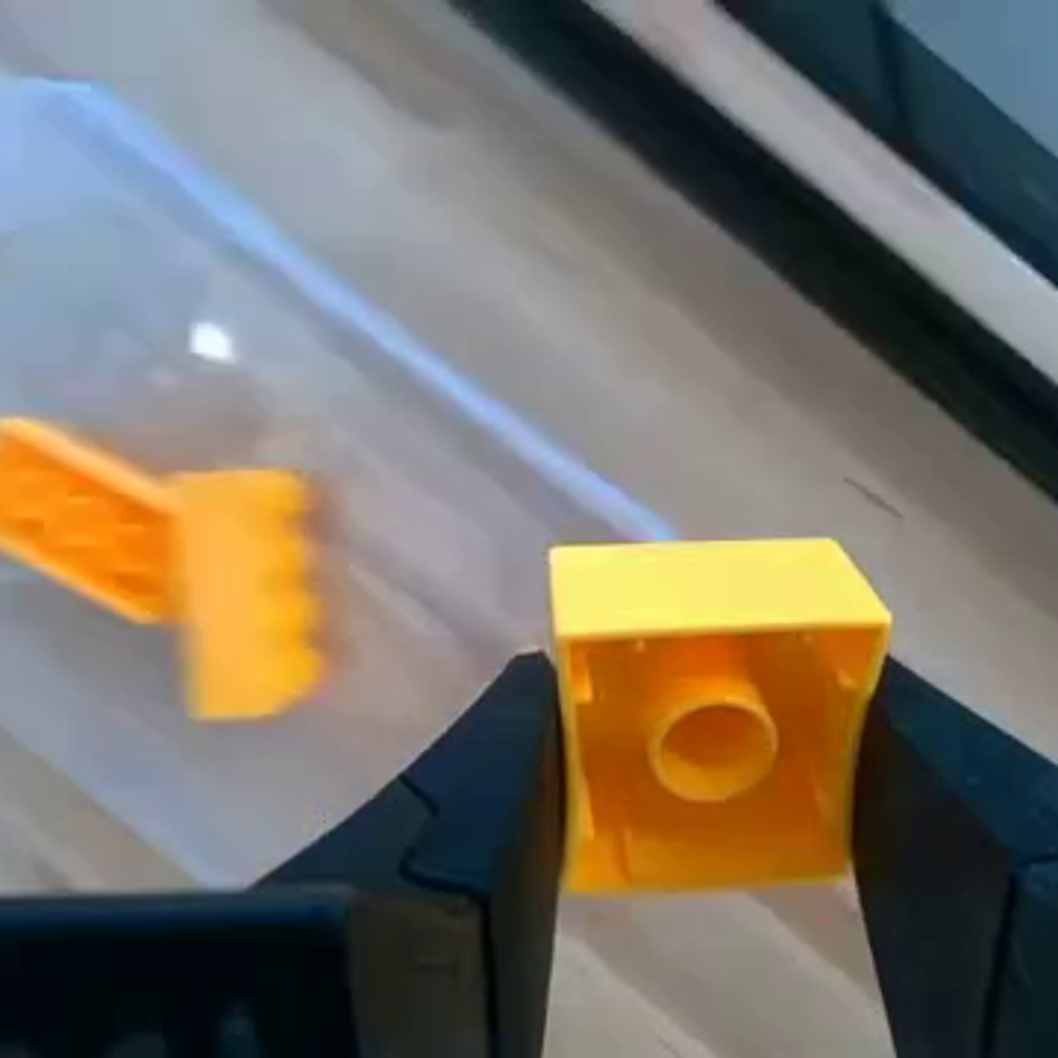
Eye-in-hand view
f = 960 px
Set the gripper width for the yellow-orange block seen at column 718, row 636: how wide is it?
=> 2.9 cm
